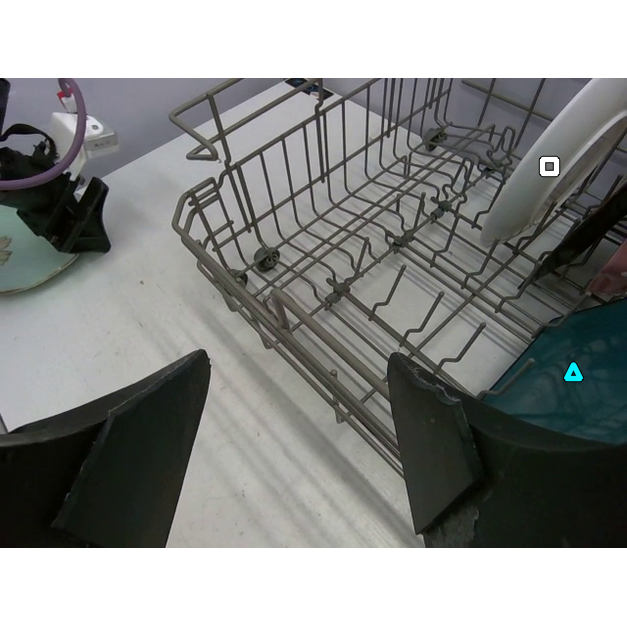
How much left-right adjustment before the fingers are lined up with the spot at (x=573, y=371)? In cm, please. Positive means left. -22.7
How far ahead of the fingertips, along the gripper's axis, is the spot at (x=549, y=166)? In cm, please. 21.3
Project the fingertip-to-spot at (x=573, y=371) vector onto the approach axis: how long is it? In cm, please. 8.9
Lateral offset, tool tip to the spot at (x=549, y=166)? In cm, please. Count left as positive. -19.8
